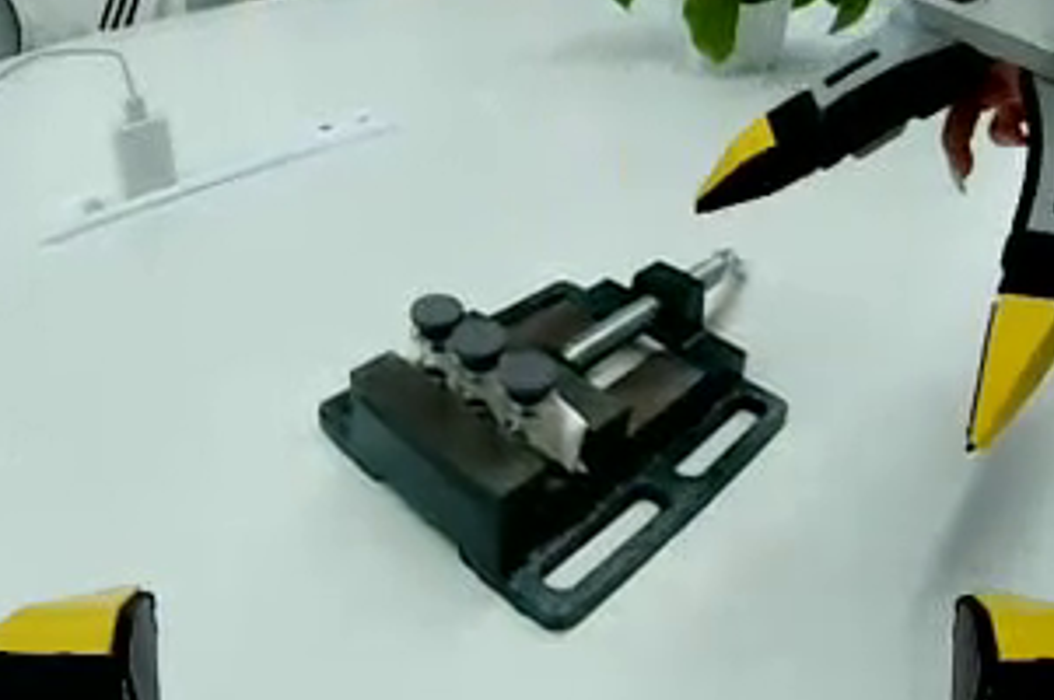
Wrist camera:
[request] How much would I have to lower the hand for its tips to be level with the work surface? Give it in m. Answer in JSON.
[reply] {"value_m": 0.097}
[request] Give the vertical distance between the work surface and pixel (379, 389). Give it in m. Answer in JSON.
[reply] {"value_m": 0.043}
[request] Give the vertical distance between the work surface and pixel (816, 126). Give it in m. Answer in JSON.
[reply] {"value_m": 0.121}
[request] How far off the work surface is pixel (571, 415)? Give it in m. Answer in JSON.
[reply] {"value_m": 0.047}
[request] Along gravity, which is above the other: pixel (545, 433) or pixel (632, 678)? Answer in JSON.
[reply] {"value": "pixel (545, 433)"}
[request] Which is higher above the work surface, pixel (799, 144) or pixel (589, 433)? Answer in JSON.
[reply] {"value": "pixel (799, 144)"}
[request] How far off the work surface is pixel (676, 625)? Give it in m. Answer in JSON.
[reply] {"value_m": 0.000}
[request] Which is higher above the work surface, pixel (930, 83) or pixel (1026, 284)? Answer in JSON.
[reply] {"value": "pixel (930, 83)"}
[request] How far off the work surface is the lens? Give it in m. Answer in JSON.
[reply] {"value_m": 0.209}
